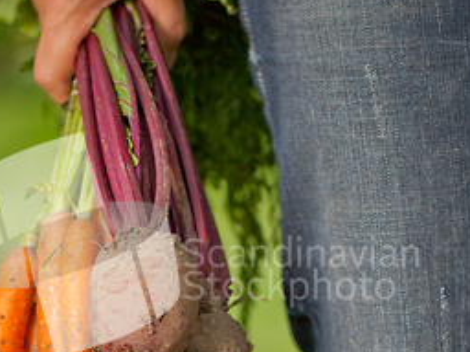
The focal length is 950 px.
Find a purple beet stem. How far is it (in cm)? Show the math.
Pixel: (186, 158)
Edges: (138, 0), (226, 294)
Size in pixels = √((226 − 138)² + (294 − 0)²) = 307 px
Actual size ≈ 15.0 cm
Distance from the camera = focal length × actual size / size in pixels = 950 × 15.0 / 307 = 46.4 cm
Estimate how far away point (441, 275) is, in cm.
43.4
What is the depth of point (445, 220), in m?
0.43
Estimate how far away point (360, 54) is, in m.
0.43
